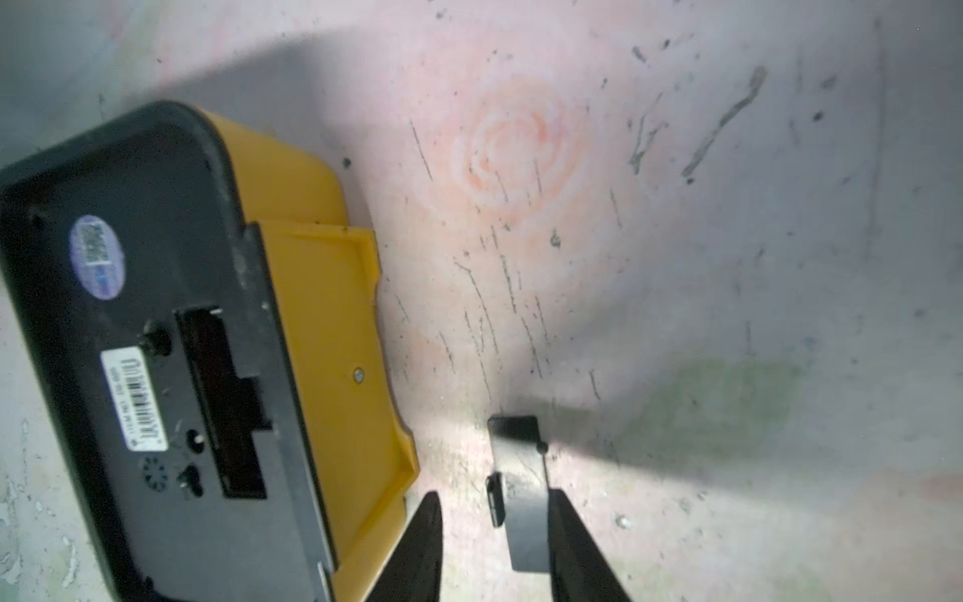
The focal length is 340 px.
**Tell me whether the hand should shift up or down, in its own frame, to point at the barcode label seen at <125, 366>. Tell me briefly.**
It's up.

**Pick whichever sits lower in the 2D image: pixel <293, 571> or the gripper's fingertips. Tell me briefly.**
Pixel <293, 571> is lower in the 2D image.

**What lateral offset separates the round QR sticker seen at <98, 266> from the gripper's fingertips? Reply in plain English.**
11.8 cm to the left to line up with the round QR sticker seen at <98, 266>.

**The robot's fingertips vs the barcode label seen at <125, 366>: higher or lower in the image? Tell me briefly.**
The robot's fingertips are lower in the image.

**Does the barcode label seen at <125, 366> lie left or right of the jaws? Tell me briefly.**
Looks like left.

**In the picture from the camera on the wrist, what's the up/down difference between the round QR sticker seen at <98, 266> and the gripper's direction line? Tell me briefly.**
Offset is 5.4 cm up.

